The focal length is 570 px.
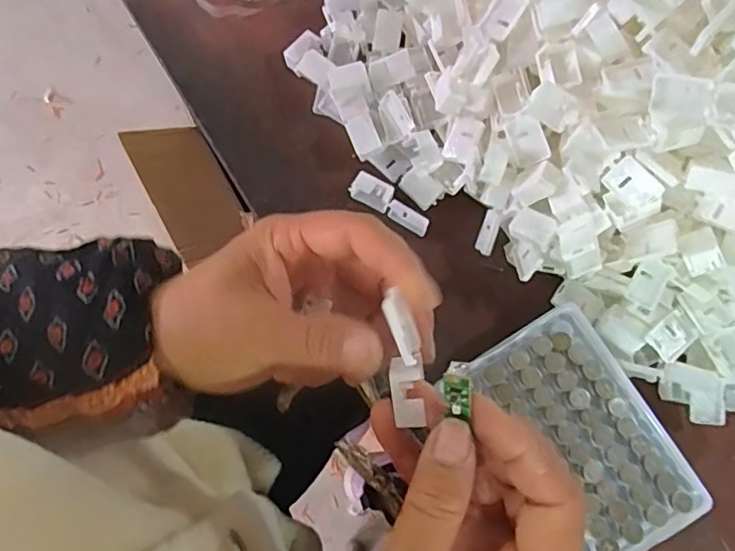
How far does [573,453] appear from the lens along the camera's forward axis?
1.012 ft

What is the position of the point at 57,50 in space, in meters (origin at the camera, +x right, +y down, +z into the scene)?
(-0.667, -0.485, 1.225)

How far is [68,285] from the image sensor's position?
25.3cm

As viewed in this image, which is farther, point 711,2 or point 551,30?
point 551,30

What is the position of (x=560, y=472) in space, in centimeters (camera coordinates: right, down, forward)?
(6.5, 6.6, 19.2)

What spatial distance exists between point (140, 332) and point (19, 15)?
1.36m

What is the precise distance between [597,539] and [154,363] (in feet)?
0.78

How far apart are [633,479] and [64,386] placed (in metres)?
0.29

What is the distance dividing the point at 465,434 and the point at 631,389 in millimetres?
166

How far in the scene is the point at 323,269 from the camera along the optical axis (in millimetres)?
251

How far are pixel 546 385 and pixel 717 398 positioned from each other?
10.7cm

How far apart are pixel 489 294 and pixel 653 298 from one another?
94 millimetres

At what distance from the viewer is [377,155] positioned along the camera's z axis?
37.7 centimetres

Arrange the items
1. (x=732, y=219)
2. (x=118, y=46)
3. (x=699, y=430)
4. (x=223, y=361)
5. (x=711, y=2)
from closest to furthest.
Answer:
(x=223, y=361), (x=711, y=2), (x=732, y=219), (x=699, y=430), (x=118, y=46)

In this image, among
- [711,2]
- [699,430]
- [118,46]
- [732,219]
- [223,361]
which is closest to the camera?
[223,361]

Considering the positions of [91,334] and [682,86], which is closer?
[91,334]

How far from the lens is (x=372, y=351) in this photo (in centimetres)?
21.4

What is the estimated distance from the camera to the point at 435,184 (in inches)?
14.44

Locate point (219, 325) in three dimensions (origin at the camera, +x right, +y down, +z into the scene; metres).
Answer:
(-0.061, 0.021, 0.236)

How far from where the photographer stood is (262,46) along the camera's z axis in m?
0.39

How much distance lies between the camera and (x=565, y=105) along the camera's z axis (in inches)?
11.84

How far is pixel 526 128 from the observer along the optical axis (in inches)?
12.64

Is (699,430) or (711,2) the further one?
(699,430)
